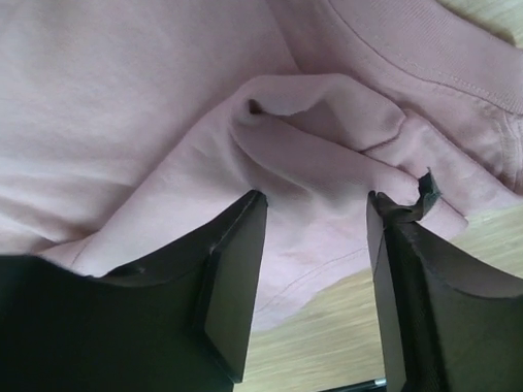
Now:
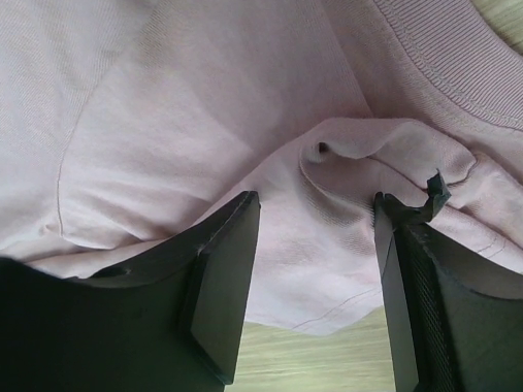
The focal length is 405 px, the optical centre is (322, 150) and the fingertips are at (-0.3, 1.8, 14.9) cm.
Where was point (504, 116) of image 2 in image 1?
[429, 69]
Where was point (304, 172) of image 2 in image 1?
[235, 138]
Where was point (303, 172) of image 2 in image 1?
[234, 138]
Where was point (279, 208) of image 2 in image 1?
[212, 182]
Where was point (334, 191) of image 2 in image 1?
[268, 157]
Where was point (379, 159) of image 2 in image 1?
[311, 116]
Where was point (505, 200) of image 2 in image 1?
[436, 157]
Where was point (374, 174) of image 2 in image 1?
[309, 134]
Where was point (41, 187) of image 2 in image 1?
out of view
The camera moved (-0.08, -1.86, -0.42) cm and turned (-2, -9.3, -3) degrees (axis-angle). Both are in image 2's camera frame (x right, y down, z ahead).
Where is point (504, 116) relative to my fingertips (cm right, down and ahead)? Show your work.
Same point in image 1: (429, 69)
Lens distortion: small
With the camera's turn undone = (429, 69) rotated by (2, 9.3, 3) degrees = (509, 57)
Shift in y = 57 - 116 = -59 px
Pixels from centre = 57 - 150 = -93 px
Depth = (focal length × move down - pixels from centre × move ahead) / shift = (405 × (-1.86) - (-93) × (-0.42)) / (-59) = (-753.3 - 39.06) / (-59) = -792.36 / (-59) = 13.4 cm
Right of the camera = (x - centre x) × depth / focal length = (504 - 322) × 13.4 / 405 = 6.0 cm
Down from the camera = (y - centre y) × depth / focal length = (116 - 150) × 13.4 / 405 = -1.1 cm
From the fingertips = (right, down, depth) - fingertips = (6.0, -1.1, 13.4) - (-0.3, 1.8, 14.9) = (6.3, -2.9, -1.5) cm
Between the fingers? no
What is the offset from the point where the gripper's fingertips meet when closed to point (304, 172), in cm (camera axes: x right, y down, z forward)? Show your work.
Same point in image 1: (235, 138)
Lens distortion: small
With the camera's turn undone = (235, 138) rotated by (2, 9.3, 3) degrees = (303, 121)
Shift in y = 121 - 172 = -51 px
Pixels from centre = 121 - 150 = -29 px
Depth = (focal length × move down - pixels from centre × move ahead) / shift = (405 × (-1.86) - (-29) × (-0.42)) / (-51) = (-753.3 - 12.18) / (-51) = -765.48 / (-51) = 15.0 cm
Right of the camera = (x - centre x) × depth / focal length = (304 - 322) × 15.0 / 405 = -0.7 cm
Down from the camera = (y - centre y) × depth / focal length = (172 - 150) × 15.0 / 405 = 0.8 cm
From the fingertips = (right, down, depth) - fingertips = (-0.7, 0.8, 15.0) - (-0.3, 1.8, 14.9) = (-0.4, -1.0, 0.1) cm
Between the fingers? maybe
